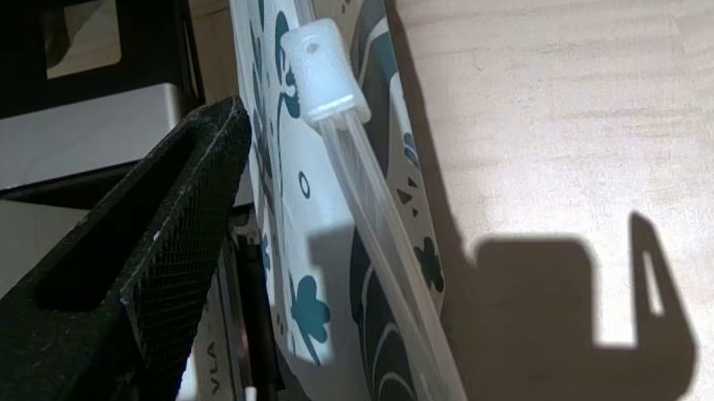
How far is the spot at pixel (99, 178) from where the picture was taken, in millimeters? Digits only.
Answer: 495
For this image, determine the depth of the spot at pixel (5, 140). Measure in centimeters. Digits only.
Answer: 51.7
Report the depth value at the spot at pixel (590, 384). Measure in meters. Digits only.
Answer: 0.270
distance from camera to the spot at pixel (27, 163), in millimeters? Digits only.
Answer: 507
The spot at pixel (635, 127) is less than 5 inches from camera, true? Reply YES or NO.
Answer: NO.
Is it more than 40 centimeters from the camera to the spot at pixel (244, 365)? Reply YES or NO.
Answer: YES.
